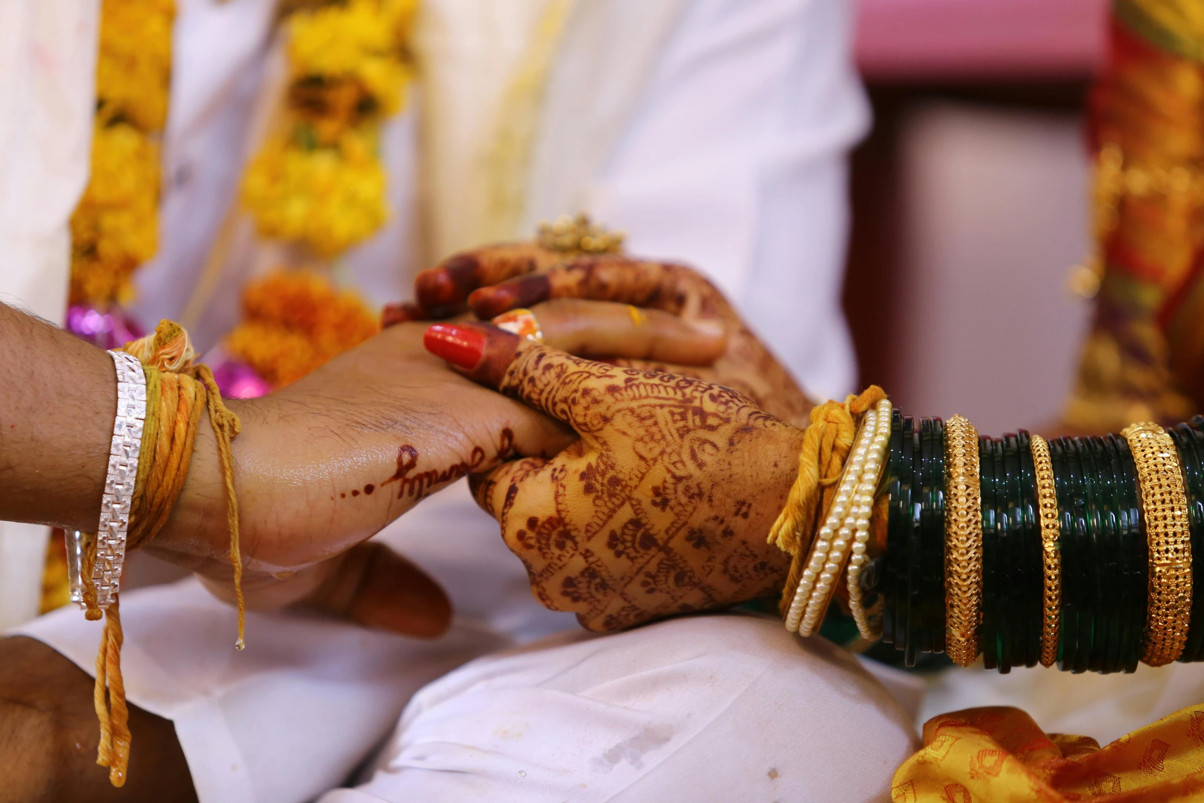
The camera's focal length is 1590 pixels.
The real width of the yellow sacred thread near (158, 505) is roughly 0.027 metres.
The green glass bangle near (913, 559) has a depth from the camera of 0.406 metres.
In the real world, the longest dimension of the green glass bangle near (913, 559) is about 0.063 metres.
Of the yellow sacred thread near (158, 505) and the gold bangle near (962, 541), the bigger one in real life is the yellow sacred thread.
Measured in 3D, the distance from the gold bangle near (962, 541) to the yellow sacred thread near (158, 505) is 0.201 metres.
